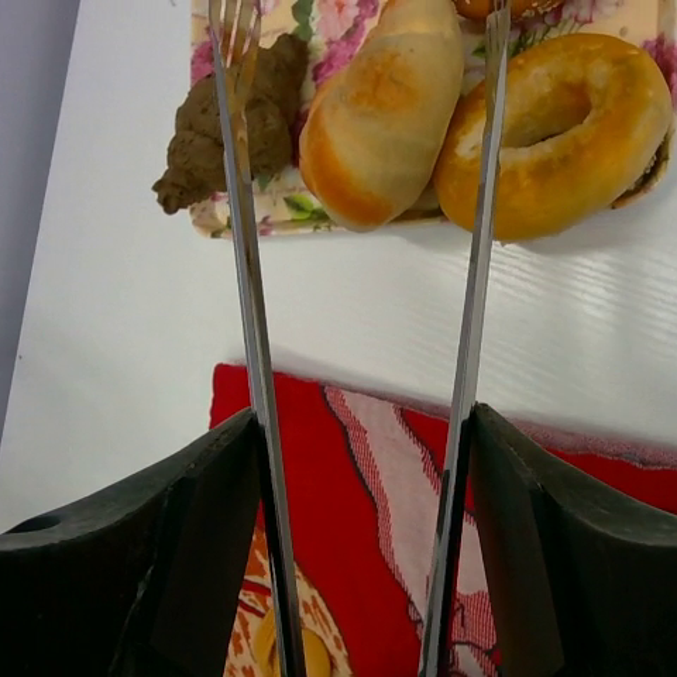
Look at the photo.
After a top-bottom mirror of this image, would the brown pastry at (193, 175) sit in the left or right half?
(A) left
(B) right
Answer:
A
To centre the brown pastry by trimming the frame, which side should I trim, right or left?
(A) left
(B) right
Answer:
B
